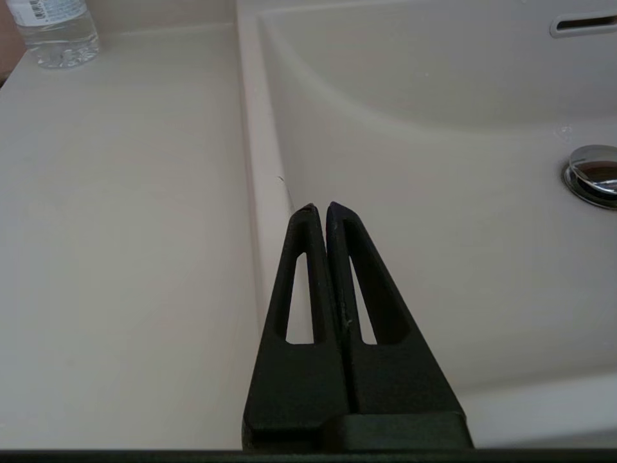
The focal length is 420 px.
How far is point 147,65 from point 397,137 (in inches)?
10.26

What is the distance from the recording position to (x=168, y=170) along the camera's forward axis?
0.311m

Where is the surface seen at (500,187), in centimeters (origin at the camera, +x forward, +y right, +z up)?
(38.1, 17.0, 3.9)

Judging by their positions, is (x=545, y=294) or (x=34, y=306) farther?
(x=545, y=294)

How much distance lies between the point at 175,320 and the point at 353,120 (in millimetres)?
256

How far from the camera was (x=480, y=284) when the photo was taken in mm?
313

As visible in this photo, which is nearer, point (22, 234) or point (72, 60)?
point (22, 234)

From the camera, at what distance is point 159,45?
442 millimetres

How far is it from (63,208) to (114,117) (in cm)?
10.9

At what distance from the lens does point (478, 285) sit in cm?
31.2

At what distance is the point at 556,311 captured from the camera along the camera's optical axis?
0.984 feet

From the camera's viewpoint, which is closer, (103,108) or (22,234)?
(22,234)

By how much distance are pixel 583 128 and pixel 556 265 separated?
181 mm

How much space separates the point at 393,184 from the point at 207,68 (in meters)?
0.214

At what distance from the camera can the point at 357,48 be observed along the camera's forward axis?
0.370 m

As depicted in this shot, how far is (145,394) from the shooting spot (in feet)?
0.677

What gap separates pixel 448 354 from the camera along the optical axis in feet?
0.905

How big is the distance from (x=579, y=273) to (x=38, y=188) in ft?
1.353

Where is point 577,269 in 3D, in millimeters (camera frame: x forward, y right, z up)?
(325, 203, -29)

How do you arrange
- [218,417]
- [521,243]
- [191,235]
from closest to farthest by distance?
[218,417] < [191,235] < [521,243]

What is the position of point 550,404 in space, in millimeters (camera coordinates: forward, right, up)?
(143, 81, -58)

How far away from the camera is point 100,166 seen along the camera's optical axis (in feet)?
1.039

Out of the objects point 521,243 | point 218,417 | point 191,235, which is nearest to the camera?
point 218,417
